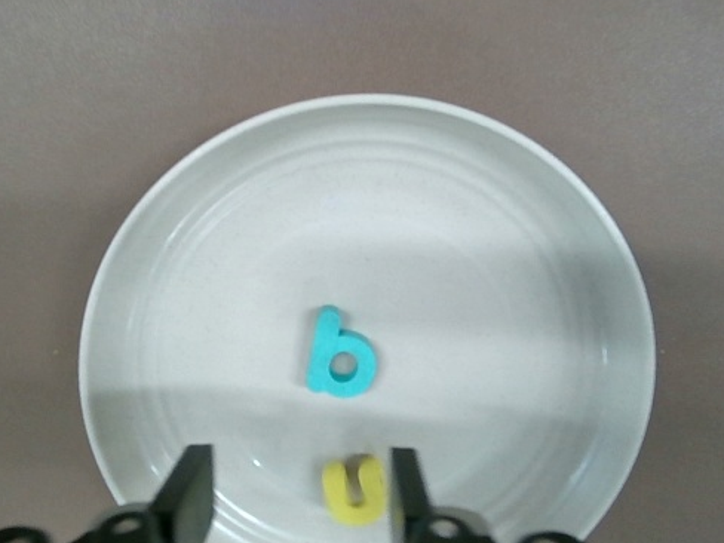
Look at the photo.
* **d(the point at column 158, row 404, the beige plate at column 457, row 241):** 12.7 cm.
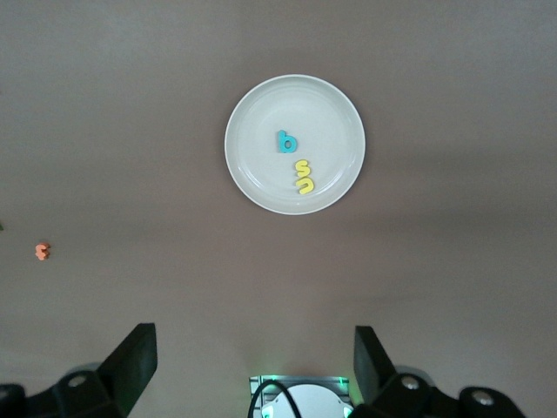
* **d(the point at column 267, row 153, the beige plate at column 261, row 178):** 3.9 cm.
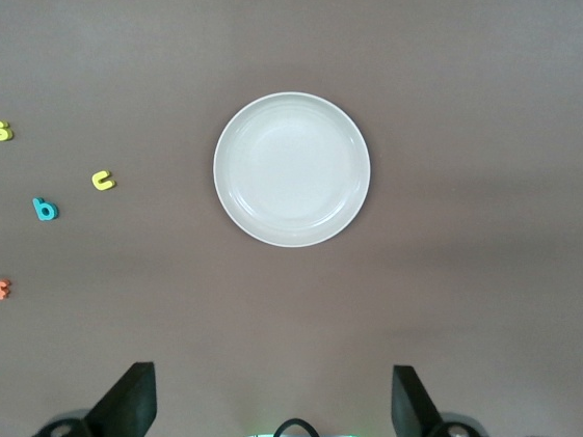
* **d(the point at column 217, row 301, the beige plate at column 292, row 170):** 22.7 cm.
